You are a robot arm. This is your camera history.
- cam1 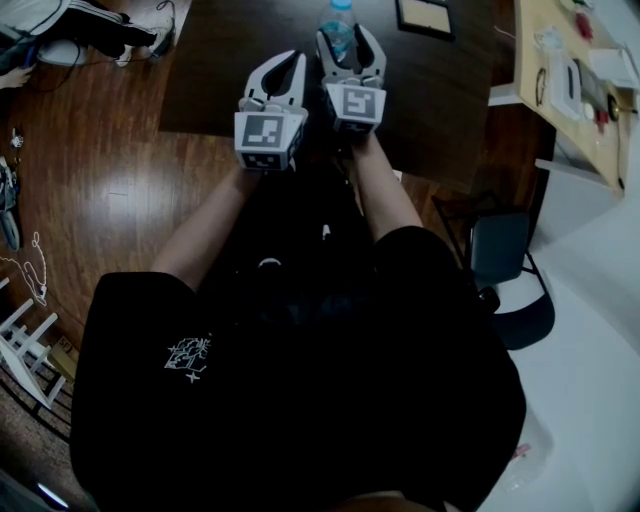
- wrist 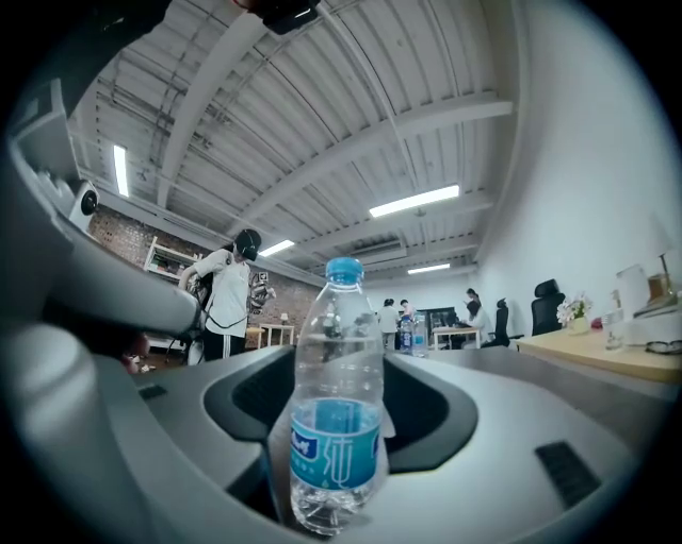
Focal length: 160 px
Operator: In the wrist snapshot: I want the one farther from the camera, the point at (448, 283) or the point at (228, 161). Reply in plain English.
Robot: Looking at the point at (448, 283) and the point at (228, 161), the one further back is the point at (448, 283).
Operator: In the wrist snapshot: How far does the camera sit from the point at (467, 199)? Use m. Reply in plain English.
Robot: From the lens, the point at (467, 199) is about 2.38 meters away.
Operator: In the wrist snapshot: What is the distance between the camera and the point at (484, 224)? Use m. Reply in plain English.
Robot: The scene depth at the point at (484, 224) is 2.92 meters.
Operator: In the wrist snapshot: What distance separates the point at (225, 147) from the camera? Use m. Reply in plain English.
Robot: In camera coordinates, the point at (225, 147) has a depth of 1.67 meters.
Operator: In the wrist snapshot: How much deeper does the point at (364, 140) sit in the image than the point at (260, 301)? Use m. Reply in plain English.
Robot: Along the optical axis, the point at (364, 140) is offset behind the point at (260, 301) by 0.34 meters.
